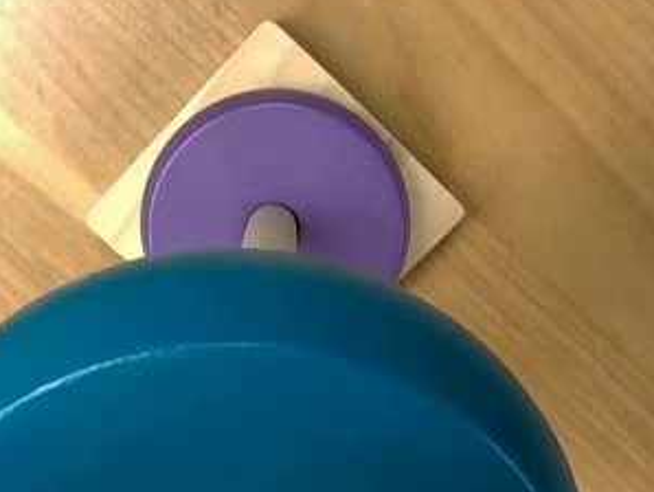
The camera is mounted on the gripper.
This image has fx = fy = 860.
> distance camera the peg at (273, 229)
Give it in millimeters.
approx. 220 mm
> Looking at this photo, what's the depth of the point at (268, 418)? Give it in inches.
approx. 2.7 in
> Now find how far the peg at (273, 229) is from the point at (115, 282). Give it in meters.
approx. 0.146 m
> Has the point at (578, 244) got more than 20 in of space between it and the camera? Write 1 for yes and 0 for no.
0
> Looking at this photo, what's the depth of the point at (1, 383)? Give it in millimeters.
approx. 67 mm
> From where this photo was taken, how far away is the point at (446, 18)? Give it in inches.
approx. 10.5 in
